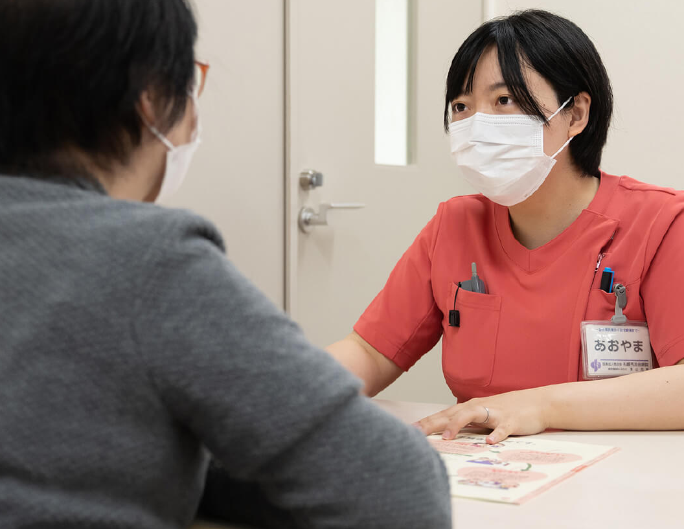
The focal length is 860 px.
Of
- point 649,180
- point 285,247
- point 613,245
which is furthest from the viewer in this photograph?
point 649,180

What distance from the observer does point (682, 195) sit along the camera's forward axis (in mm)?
1468

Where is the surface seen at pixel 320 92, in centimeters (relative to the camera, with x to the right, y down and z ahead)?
(-6, -46, 231)

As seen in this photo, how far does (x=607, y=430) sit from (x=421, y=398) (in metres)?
1.53

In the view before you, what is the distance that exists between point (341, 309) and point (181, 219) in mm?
1790

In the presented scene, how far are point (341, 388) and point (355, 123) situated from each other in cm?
187

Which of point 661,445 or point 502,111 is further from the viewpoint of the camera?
point 502,111

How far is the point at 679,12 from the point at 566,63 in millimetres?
1502

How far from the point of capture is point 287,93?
2.20 meters

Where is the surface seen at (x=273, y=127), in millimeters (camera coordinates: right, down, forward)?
(-171, -343, 2163)

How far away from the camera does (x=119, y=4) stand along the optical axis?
66cm

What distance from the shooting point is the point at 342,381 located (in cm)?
65

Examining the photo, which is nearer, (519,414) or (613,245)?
(519,414)

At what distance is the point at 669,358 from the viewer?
135cm

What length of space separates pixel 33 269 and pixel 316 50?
179 centimetres

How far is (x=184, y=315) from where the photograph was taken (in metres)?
0.61

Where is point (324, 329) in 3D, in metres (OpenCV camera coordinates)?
(-0.05, 0.18, 2.34)

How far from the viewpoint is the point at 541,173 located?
1559 millimetres

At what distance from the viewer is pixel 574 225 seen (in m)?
1.51

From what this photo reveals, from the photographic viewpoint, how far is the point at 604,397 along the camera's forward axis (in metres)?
1.25

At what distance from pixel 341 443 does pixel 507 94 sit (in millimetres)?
1055

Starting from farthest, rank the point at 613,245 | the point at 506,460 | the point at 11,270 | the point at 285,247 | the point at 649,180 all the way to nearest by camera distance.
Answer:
the point at 649,180, the point at 285,247, the point at 613,245, the point at 506,460, the point at 11,270

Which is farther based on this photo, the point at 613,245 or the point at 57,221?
the point at 613,245
